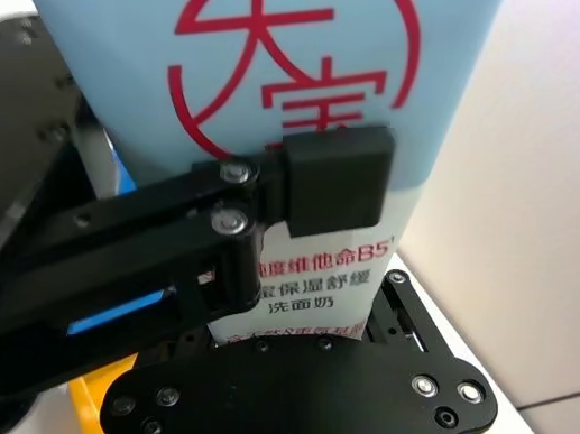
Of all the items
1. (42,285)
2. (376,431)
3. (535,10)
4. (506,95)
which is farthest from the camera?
(506,95)

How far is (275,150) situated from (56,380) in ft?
0.184

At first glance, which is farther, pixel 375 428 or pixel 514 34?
pixel 514 34

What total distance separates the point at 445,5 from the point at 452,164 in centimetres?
47.0

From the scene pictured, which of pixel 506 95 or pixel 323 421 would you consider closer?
pixel 323 421

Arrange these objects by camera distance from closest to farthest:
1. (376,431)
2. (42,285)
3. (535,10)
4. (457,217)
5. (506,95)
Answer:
(42,285) < (376,431) < (535,10) < (506,95) < (457,217)

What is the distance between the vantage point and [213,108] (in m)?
0.079

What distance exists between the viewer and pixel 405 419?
0.107 meters

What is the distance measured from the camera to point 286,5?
68 mm

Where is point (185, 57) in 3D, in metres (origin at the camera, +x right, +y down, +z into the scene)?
(-0.017, -0.027, 0.071)

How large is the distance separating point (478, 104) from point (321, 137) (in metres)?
0.434

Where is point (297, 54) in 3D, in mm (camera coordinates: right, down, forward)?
(1, -28, 74)

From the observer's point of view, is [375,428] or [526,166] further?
[526,166]

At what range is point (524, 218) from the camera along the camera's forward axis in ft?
1.548

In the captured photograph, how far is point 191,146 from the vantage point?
3.31 inches

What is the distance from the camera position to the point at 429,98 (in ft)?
0.276

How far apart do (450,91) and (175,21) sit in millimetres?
52

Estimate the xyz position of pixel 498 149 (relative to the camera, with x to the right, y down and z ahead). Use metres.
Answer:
(0.216, -0.070, 0.463)

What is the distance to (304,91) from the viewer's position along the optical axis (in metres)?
0.079

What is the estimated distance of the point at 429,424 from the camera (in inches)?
4.23

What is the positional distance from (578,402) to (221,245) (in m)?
0.578

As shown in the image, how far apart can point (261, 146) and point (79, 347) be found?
0.049 meters

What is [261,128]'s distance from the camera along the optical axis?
0.083 metres
